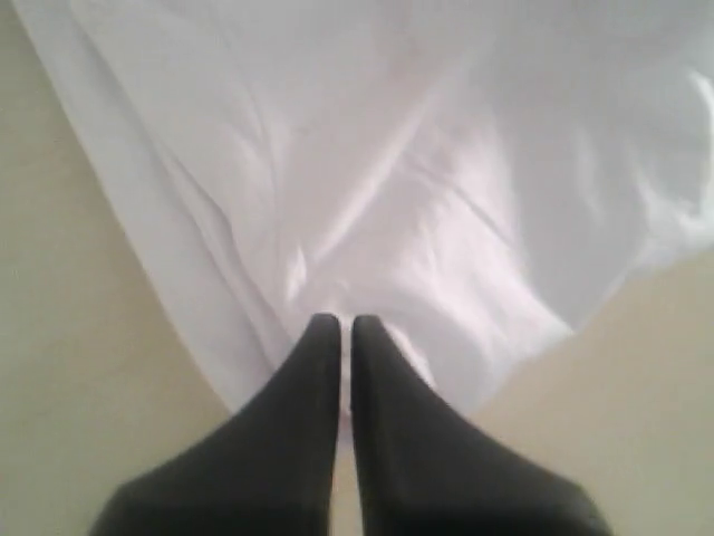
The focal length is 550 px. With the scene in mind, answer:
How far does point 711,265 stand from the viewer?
0.294 metres

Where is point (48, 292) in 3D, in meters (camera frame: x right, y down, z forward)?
(-0.091, 0.014, 0.164)

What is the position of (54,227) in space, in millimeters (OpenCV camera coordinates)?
(-89, -5, 165)

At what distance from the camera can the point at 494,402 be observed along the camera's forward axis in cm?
23.2

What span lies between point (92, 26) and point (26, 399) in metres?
0.113

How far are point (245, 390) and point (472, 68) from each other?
0.512 ft

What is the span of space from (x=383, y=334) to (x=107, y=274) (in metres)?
0.104

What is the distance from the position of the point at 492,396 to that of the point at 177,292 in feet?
0.443

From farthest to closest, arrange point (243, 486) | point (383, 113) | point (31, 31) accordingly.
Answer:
point (383, 113), point (31, 31), point (243, 486)

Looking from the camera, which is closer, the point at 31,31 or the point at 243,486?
the point at 243,486

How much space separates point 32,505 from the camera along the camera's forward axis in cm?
16.2

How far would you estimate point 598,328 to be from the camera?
0.257 meters

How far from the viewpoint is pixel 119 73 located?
0.174 meters

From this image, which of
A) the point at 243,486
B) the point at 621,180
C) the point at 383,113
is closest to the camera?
the point at 243,486

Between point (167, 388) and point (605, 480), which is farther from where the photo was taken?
point (605, 480)

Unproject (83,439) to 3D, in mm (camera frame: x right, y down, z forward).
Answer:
(-82, 59, 168)

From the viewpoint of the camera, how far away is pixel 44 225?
16.4cm

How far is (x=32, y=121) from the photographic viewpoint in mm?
163

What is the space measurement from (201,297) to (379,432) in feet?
0.393

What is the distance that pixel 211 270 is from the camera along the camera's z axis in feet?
0.593

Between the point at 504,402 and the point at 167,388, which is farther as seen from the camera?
the point at 504,402

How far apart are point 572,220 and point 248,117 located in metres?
0.149

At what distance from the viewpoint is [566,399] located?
0.816 ft
